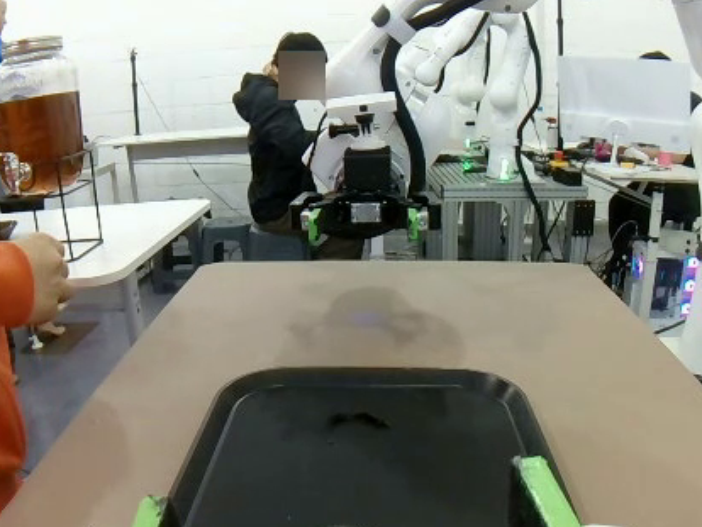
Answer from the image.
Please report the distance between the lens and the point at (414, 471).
42.7 centimetres
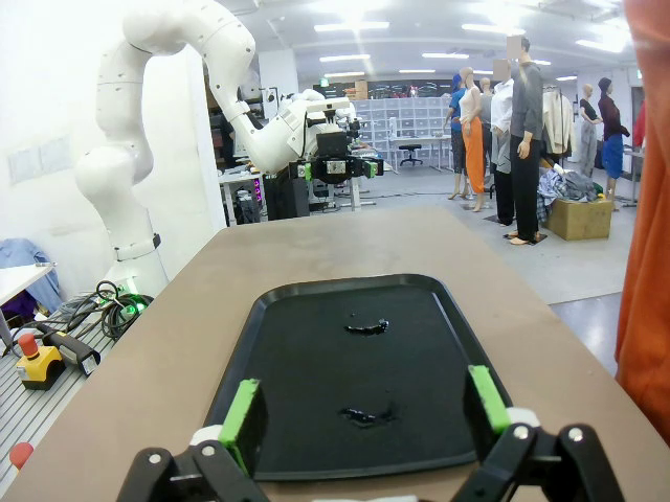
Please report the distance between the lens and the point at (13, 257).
175.9 centimetres
